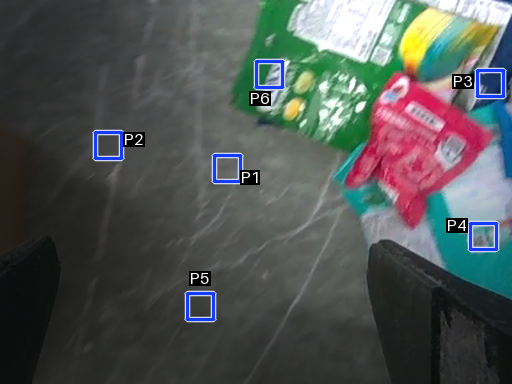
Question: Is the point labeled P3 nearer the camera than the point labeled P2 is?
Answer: Yes

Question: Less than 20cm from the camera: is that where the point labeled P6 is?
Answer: No

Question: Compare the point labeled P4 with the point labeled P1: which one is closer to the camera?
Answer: point labeled P4

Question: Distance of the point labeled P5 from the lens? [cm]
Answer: 46.4

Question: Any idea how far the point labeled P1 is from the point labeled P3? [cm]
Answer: 23.0

